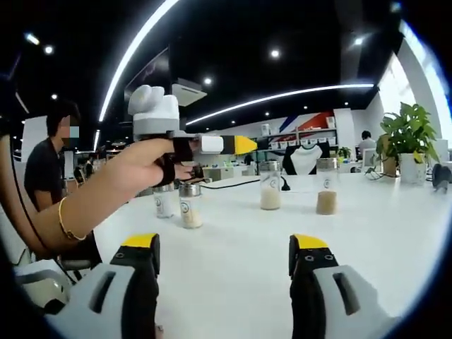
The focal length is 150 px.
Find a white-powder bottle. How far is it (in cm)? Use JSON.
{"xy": [188, 191], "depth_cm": 27.6}
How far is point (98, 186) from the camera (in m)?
0.120
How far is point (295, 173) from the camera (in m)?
1.166
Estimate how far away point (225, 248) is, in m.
0.201
